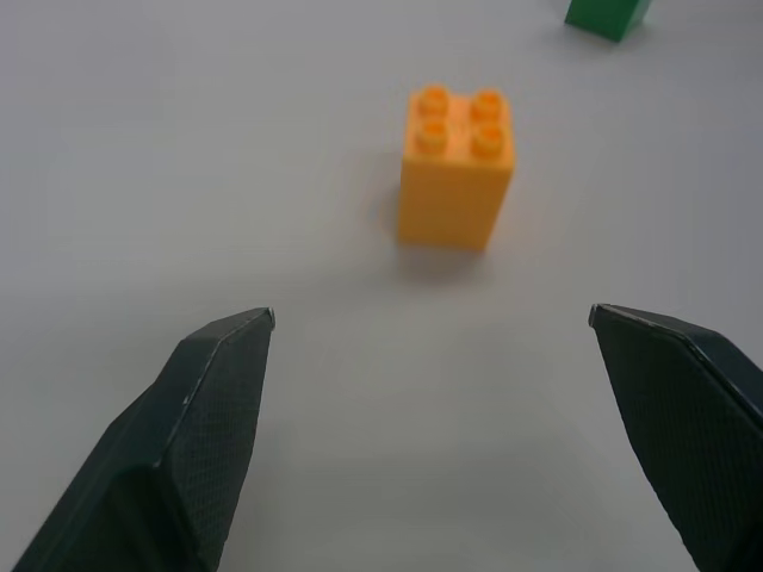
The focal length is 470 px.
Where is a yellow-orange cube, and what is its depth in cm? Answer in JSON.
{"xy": [459, 165], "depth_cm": 13.4}
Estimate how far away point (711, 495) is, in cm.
6.5
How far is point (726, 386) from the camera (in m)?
0.063
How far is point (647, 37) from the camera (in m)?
0.232
